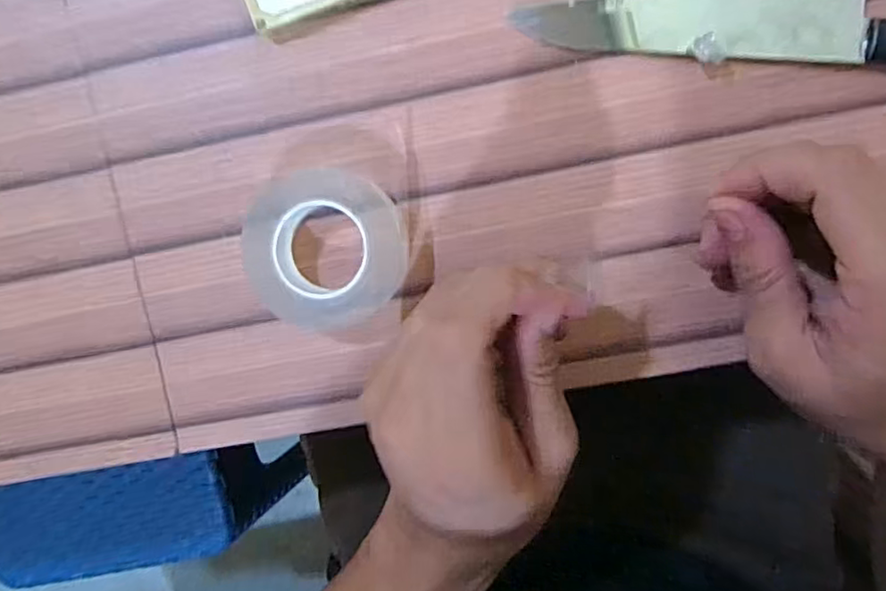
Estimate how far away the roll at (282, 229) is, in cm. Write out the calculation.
Opposite edges: (241, 249), (408, 249)
Actual size ≈ 7.3 cm
Size in the image = 408 - 241 = 167 px
Focal length ≈ 620 px
Distance from the camera = focal length * actual size / size in the image = 620 * 7.3 / 167 = 27.1 cm
